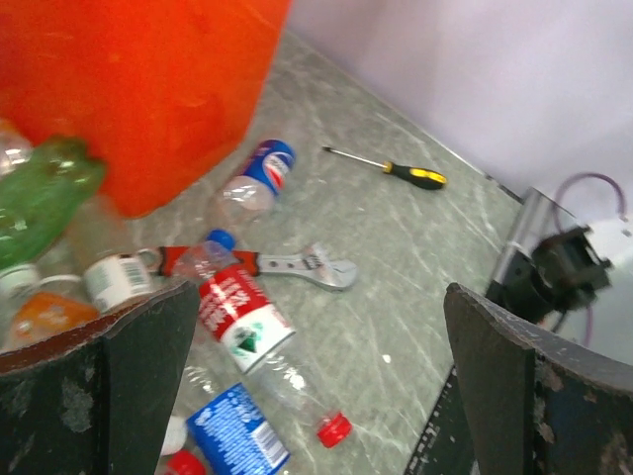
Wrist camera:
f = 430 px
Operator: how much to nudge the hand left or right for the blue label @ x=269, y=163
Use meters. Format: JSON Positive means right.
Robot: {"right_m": -0.079}
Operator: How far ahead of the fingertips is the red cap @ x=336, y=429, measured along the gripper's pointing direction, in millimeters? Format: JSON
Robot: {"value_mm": 30}
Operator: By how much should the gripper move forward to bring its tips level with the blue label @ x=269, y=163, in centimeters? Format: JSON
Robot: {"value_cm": 31.6}
